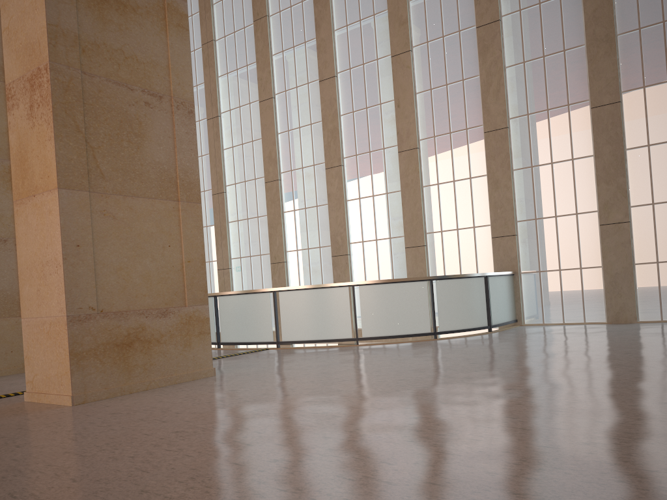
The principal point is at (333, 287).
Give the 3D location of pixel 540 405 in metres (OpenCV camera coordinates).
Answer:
(2.47, 1.40, 6.85)

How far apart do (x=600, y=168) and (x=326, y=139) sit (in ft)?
33.9

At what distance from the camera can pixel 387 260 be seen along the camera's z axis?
21631 mm

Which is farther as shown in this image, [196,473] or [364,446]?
[364,446]

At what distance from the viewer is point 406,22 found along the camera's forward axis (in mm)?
20643

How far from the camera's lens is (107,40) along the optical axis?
33.6 feet

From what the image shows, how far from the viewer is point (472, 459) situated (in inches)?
196

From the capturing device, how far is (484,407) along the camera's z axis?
7.00 metres

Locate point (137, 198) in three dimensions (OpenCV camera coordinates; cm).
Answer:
(-360, -163, 1055)

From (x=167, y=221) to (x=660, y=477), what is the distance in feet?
30.3

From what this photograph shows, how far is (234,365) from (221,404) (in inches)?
193

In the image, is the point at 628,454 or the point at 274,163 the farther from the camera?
the point at 274,163

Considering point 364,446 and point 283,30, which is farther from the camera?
point 283,30

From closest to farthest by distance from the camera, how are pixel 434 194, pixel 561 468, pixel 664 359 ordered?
pixel 561 468 → pixel 664 359 → pixel 434 194

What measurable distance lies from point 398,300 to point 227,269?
12499 mm

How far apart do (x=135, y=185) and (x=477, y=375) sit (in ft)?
22.7

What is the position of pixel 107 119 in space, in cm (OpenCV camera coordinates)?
(-398, -297, 1016)

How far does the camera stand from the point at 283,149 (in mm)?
24403

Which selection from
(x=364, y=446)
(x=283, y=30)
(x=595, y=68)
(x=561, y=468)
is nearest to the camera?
(x=561, y=468)

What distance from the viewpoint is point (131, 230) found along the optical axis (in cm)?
1041

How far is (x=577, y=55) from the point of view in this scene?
57.4 ft

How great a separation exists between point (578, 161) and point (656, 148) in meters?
2.08

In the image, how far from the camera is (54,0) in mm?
9461
